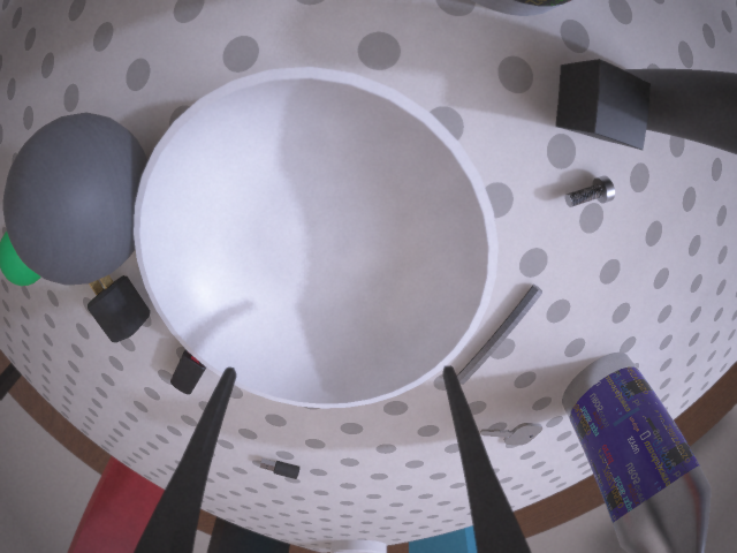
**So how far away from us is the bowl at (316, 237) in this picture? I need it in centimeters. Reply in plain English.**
Measured from the camera, the bowl at (316, 237) is 12 cm away.

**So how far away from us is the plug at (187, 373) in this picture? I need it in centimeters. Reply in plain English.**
Measured from the camera, the plug at (187, 373) is 15 cm away.

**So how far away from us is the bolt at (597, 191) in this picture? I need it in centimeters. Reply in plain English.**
Measured from the camera, the bolt at (597, 191) is 10 cm away.

